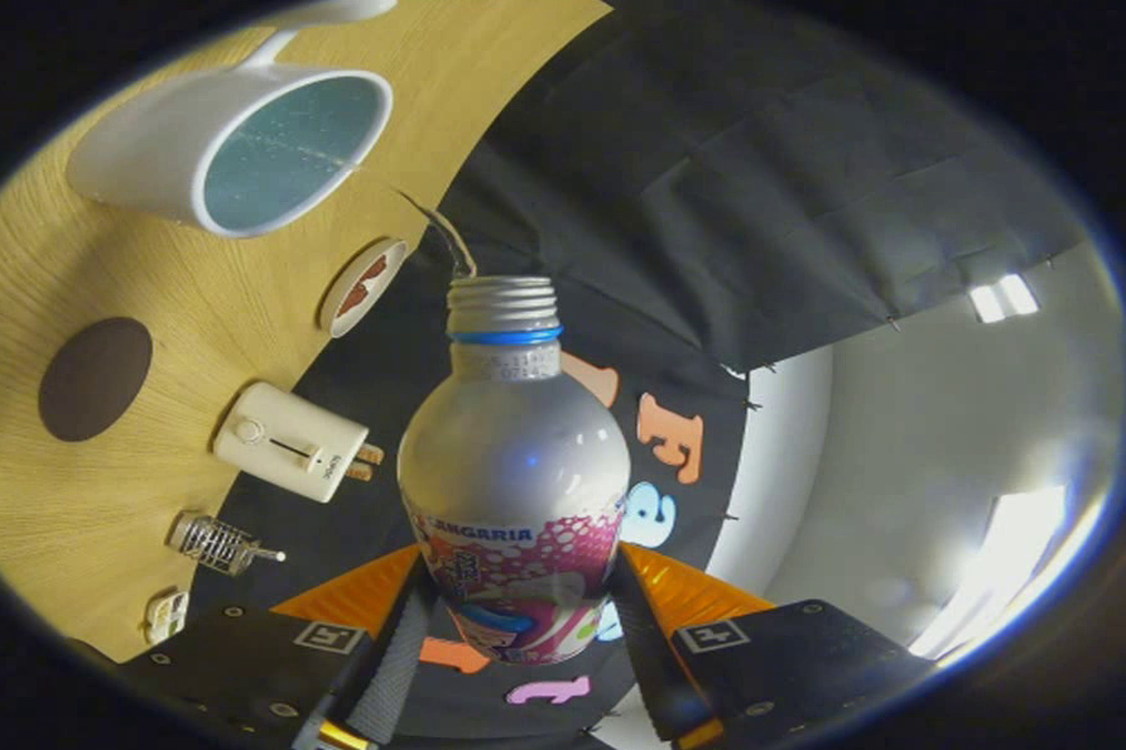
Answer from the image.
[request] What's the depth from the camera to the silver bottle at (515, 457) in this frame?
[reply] 0.095 meters
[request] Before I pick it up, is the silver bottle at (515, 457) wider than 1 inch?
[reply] yes
